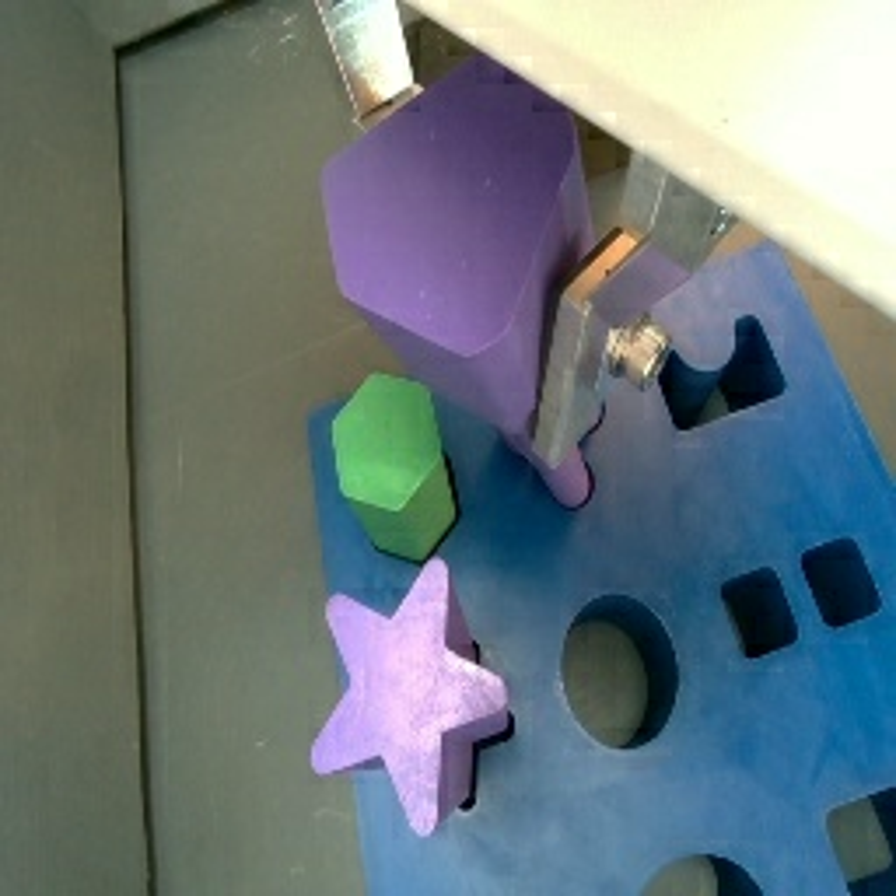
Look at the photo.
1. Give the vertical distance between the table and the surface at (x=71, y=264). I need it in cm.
about 3.0cm
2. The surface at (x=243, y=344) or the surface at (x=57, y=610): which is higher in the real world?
the surface at (x=57, y=610)
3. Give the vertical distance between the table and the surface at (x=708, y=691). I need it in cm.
about 4.9cm
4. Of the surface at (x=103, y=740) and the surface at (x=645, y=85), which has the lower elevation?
the surface at (x=103, y=740)
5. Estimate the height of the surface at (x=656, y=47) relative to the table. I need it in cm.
about 22.1cm
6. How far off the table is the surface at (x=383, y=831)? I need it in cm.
about 4.8cm
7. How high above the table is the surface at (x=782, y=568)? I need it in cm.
about 4.9cm
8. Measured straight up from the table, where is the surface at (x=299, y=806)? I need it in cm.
about 0.0cm
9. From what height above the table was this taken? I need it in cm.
about 27.2cm
